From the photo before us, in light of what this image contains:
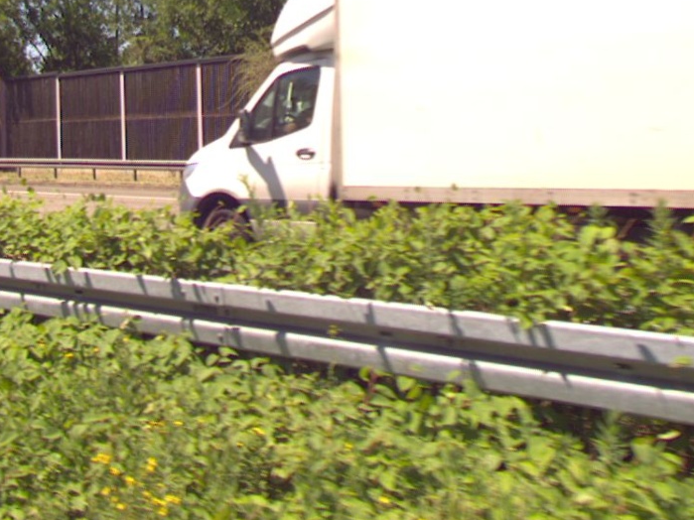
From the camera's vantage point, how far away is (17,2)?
38.2 meters

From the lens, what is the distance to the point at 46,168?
107ft

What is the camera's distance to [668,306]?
4.14 m

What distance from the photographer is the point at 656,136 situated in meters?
7.95

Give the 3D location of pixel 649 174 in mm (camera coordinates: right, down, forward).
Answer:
(2295, -674, 8033)

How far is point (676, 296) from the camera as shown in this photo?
389 cm

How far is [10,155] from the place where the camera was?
38201 millimetres

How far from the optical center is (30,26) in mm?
39184

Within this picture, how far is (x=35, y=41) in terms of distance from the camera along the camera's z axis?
38.5 metres

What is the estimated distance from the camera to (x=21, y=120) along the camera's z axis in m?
37.5

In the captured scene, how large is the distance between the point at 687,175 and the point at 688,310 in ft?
14.1

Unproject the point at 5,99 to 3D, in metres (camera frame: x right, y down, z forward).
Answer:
(-13.82, -6.21, 38.16)

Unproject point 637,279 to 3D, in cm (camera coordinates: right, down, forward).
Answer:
(109, 6, 405)
